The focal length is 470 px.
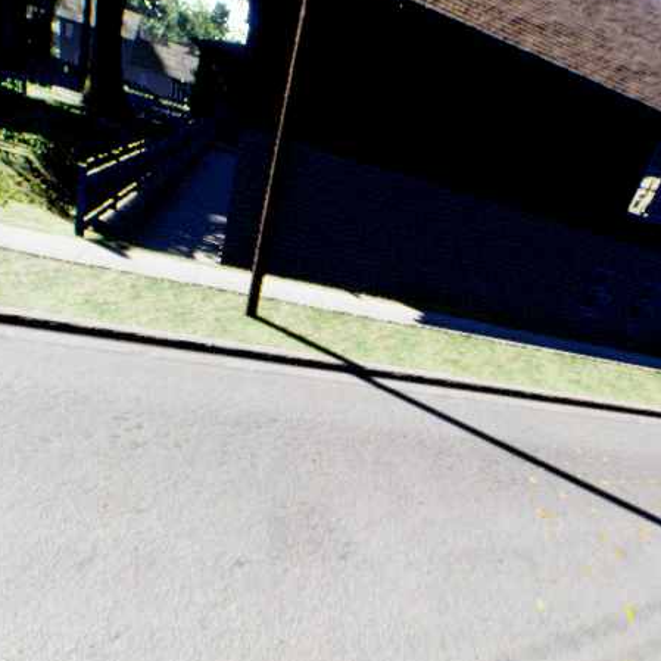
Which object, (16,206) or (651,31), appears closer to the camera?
(16,206)

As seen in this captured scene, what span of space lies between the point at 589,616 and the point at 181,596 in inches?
128

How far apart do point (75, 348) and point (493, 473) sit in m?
5.04

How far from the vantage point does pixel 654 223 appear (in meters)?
13.8

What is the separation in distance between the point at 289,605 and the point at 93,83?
37.9 m

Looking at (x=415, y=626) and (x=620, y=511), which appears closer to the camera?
(x=415, y=626)

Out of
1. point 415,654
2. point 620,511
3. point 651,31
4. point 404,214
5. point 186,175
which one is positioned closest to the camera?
point 415,654

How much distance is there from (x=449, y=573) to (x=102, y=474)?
2978 millimetres

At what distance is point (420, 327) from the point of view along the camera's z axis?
913 centimetres

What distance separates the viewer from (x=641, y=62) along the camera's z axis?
518 inches

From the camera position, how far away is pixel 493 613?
137 inches

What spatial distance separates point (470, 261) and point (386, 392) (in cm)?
823

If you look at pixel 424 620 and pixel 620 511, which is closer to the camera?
pixel 424 620

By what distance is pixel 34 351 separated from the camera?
5.48 m

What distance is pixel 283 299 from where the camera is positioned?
8.63 m

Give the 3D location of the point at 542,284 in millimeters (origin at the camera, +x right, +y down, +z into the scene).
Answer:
(6661, -1403, 14158)

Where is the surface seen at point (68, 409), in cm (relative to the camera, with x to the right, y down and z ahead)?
(-242, 76, 468)

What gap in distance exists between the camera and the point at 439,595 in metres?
3.55

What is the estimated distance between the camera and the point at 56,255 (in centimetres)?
788

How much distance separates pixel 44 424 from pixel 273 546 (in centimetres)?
235

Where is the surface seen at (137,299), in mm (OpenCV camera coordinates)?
(-2696, -415, 7082)

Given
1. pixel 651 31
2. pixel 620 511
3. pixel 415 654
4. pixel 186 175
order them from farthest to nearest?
pixel 186 175 → pixel 651 31 → pixel 620 511 → pixel 415 654

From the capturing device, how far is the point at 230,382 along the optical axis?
582 centimetres
